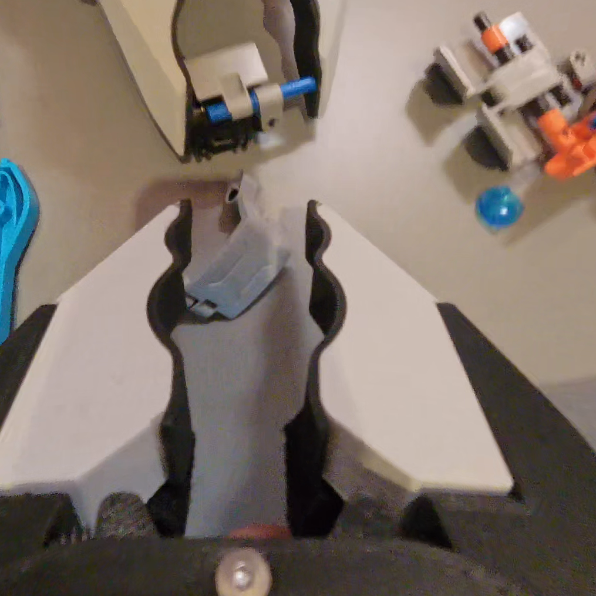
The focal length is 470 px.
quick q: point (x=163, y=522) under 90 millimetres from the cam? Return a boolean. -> False
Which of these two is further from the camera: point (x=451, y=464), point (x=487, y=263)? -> Point (x=487, y=263).
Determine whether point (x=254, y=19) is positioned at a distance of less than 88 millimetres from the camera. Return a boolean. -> False
